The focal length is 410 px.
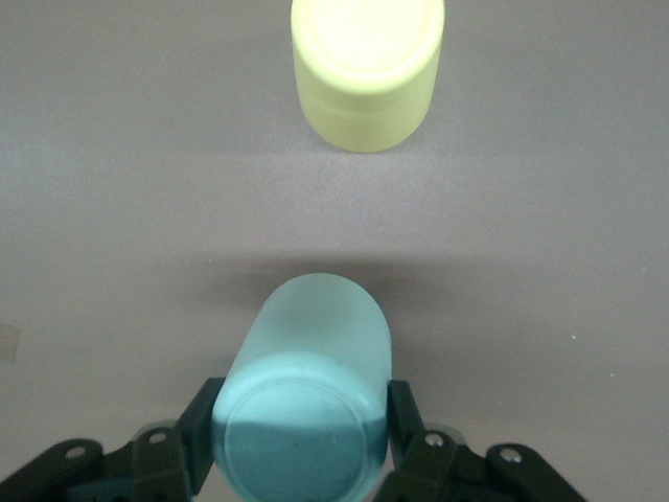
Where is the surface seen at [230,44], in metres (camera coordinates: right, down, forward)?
(-0.061, -0.119, 0.229)

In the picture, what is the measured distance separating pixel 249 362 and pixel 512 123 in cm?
19.1

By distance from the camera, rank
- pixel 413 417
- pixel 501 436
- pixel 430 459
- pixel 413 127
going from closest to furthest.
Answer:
pixel 430 459
pixel 413 417
pixel 413 127
pixel 501 436

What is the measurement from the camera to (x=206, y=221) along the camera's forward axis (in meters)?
0.24

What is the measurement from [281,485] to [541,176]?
203 millimetres

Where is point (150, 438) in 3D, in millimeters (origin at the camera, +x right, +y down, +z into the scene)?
(-53, 52, 113)

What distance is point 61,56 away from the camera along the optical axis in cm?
23.5

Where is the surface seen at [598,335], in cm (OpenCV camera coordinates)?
(15.1, 4.8, 23.2)

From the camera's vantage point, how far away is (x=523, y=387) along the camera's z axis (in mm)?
237

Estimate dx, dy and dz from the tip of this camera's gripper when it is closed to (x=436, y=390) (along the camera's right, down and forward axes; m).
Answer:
(0.070, 0.022, 0.076)

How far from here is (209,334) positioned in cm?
24.4

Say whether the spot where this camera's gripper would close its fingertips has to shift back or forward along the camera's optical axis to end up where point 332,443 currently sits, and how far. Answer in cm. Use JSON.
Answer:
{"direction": "back", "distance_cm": 4.2}

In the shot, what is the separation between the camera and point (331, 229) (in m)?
0.23

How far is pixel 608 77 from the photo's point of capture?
22.0cm

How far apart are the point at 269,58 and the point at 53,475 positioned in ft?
0.70

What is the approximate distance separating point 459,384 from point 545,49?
0.20 metres

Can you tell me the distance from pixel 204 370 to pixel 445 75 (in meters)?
0.22

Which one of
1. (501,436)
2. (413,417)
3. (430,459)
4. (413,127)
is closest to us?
(430,459)

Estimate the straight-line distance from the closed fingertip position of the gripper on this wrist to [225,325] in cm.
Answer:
9.9

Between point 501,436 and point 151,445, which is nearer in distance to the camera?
point 151,445

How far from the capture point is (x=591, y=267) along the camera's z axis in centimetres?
22.9

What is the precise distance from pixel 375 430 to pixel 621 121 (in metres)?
0.22

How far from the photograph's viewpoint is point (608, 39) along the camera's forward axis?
0.22 metres

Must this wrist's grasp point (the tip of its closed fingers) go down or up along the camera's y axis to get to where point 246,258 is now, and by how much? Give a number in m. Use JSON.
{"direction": "up", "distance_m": 0.056}

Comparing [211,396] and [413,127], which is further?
[413,127]

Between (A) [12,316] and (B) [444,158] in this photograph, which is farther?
(A) [12,316]

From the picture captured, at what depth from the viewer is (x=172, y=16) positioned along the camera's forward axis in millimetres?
229
